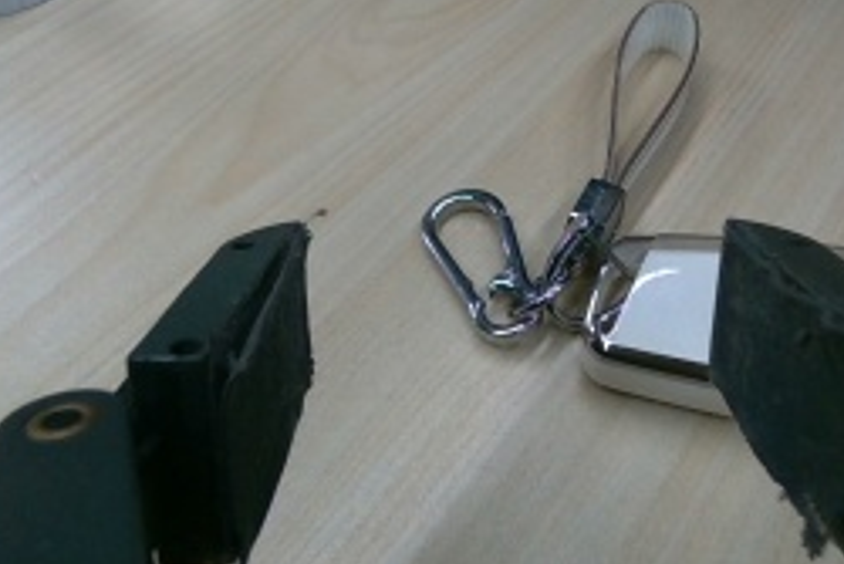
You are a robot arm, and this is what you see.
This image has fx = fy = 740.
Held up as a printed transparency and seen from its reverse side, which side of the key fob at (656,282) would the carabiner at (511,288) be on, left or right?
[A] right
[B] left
A
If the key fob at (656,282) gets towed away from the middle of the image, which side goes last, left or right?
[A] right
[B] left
B
